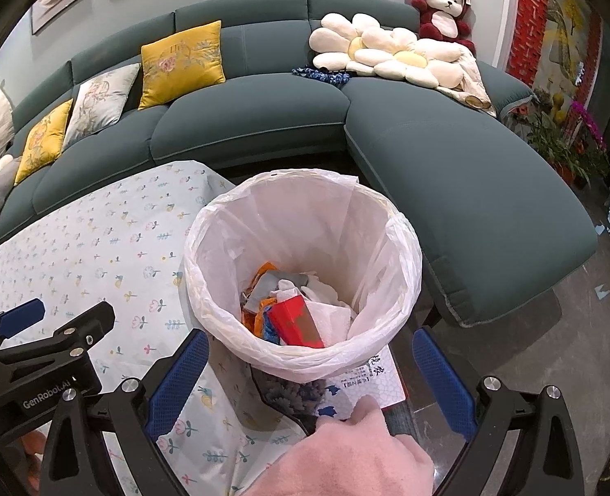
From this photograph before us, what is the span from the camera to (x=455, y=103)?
0.719 meters

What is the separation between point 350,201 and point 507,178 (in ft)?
1.530

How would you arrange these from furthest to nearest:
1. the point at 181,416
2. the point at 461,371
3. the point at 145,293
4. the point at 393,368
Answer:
the point at 393,368, the point at 145,293, the point at 181,416, the point at 461,371

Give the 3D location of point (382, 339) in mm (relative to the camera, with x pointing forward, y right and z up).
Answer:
(191, 63, -74)

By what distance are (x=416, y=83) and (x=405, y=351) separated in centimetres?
103.3

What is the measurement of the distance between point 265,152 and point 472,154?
656 millimetres

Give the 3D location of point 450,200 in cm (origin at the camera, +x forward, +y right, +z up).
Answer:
(43.4, 28.3, 9.7)

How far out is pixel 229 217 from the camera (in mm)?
312

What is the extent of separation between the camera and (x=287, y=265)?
443 millimetres

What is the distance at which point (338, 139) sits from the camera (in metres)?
0.846

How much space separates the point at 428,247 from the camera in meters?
0.440

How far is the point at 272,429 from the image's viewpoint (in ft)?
0.750

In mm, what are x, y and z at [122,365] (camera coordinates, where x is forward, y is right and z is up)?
(196, -195, -121)

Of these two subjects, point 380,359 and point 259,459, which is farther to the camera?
point 380,359

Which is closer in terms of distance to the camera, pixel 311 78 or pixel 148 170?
pixel 148 170

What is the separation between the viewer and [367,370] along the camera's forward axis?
412mm

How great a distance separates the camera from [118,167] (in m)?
0.686

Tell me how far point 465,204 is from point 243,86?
34.06 inches

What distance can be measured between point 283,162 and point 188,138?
0.468 m

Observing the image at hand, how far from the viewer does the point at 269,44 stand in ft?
3.110

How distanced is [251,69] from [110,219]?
1039mm

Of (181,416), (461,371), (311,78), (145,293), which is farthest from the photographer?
(311,78)
